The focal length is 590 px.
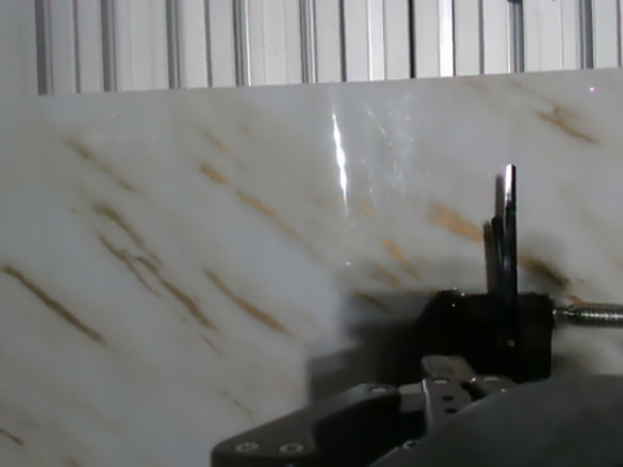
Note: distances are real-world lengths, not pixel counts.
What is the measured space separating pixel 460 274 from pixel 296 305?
0.368ft

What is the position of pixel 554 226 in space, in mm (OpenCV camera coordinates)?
(161, -5, 382)

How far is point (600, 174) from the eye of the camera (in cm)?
37.9

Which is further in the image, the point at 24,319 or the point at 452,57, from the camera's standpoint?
the point at 24,319

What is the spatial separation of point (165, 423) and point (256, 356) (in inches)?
3.05

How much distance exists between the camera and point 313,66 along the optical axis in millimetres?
396

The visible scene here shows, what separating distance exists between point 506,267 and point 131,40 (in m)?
0.290

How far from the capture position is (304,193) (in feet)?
1.299

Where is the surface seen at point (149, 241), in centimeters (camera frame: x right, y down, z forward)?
(-10.9, 0.6, 40.5)

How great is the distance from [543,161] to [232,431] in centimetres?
27.6

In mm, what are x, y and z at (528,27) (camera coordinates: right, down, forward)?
(144, -136, 384)

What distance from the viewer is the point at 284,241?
1.305ft

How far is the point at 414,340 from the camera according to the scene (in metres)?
0.382

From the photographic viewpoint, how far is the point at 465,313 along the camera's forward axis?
358 millimetres

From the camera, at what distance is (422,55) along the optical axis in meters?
0.390

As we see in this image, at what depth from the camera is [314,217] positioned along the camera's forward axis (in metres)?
0.396

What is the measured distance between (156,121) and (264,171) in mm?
80

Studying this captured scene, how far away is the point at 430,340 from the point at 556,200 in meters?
0.125

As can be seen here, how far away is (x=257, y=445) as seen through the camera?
0.351 feet

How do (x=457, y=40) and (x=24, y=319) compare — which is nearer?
(x=457, y=40)
